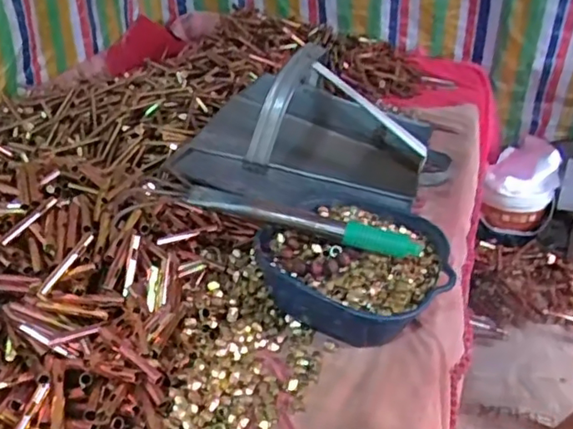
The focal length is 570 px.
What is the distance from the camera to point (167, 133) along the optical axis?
3.313 feet

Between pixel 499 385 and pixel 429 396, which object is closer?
pixel 429 396

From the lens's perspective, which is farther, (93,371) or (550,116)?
(550,116)

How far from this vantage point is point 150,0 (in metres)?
1.62

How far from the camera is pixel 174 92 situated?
1.08 m

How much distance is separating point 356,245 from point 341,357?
0.13 m

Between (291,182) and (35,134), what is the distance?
52.0cm

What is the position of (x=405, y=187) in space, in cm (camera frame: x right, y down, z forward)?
(22.0, -5.0, 106.2)

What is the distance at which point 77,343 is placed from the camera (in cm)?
59.4

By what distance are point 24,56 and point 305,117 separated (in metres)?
0.67

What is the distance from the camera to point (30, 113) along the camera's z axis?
3.639 ft

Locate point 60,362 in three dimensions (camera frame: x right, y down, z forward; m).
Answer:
(-0.223, 0.147, 0.565)

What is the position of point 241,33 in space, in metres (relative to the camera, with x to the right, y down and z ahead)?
(-0.109, -0.436, 1.382)

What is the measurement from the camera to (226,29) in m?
1.39

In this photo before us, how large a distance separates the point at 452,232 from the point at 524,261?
635 mm

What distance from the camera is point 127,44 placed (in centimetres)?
159.5

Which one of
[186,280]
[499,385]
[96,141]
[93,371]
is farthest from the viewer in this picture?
[499,385]

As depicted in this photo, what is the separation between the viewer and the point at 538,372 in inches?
48.97

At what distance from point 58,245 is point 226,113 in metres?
0.46

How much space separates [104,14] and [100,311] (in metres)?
1.12

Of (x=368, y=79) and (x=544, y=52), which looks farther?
(x=544, y=52)

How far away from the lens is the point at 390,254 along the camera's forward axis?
0.64m

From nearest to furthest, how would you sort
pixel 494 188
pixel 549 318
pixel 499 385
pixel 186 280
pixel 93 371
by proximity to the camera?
pixel 93 371
pixel 186 280
pixel 499 385
pixel 549 318
pixel 494 188
